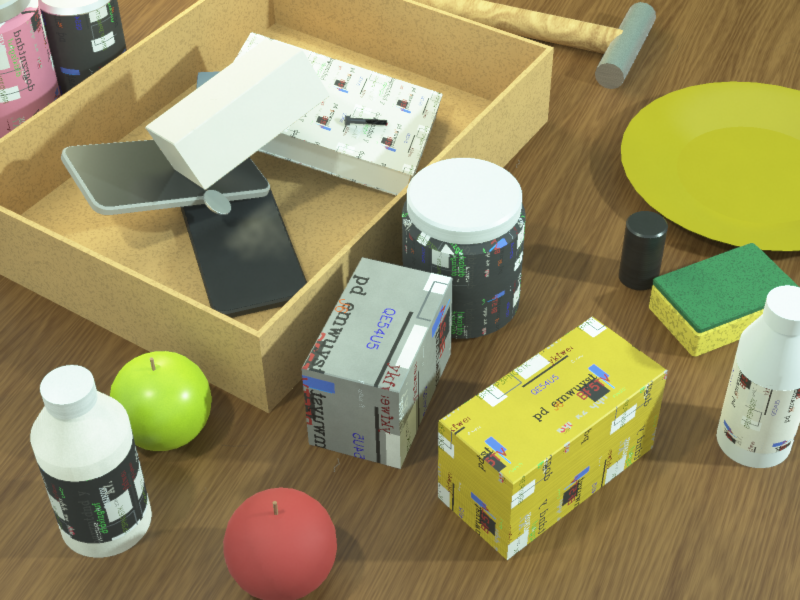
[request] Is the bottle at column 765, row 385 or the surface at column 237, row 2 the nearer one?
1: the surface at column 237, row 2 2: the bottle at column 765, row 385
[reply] 2
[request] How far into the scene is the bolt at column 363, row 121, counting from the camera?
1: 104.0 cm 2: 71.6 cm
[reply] 1
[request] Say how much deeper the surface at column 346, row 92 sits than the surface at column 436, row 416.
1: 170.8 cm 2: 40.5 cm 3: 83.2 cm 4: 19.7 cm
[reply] 4
